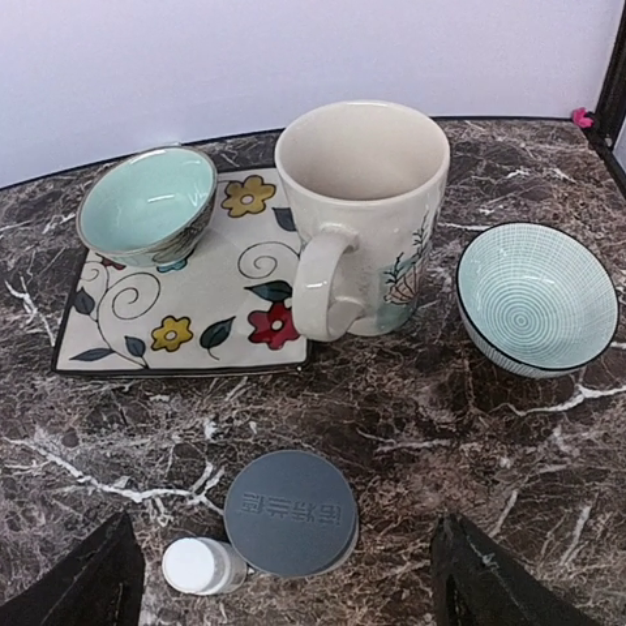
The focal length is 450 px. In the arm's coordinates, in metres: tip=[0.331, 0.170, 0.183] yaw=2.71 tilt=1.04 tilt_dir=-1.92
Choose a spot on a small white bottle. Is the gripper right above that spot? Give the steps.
Small white bottle: at (200, 566)
Where the gripper would land: (317, 554)
Gap right in the image ≈ -0.063 m
Gap up in the image ≈ -0.005 m
Image right, in the arm's axes = (cos(yaw), sin(yaw)) = (cos(2.71), sin(2.71)) = (-0.908, 0.418)
Image up, in the arm's axes = (-sin(yaw), cos(yaw)) = (-0.418, -0.908)
Move = gap right × image right + gap up × image up = -0.063 × (-0.908, 0.418) + (-0.005) × (-0.418, -0.908) = (0.059, -0.022) m
New position = tip + move = (0.331, 0.170) + (0.059, -0.022) = (0.390, 0.148) m
Distance to move = √(0.059² + (-0.022)²) = 0.063 m
Lined up (within 0.02 m)? 0.063 ≥ 0.02, so no
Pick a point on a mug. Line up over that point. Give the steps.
Mug: at (361, 166)
Where the gripper would land: (317, 554)
Gap right in the image ≈ 0.036 m
Gap up in the image ≈ 0.211 m
Image right, in the arm's axes = (cos(yaw), sin(yaw)) = (cos(2.71), sin(2.71)) = (-0.908, 0.418)
Image up, in the arm's axes = (-sin(yaw), cos(yaw)) = (-0.418, -0.908)
Move = gap right × image right + gap up × image up = 0.036 × (-0.908, 0.418) + 0.211 × (-0.418, -0.908) = (-0.121, -0.177) m
New position = tip + move = (0.331, 0.170) + (-0.121, -0.177) = (0.210, -0.007) m
Distance to move = √((-0.121)² + (-0.177)²) = 0.214 m
Lined up already (within 0.02 m)? 0.214 ≥ 0.02, so no
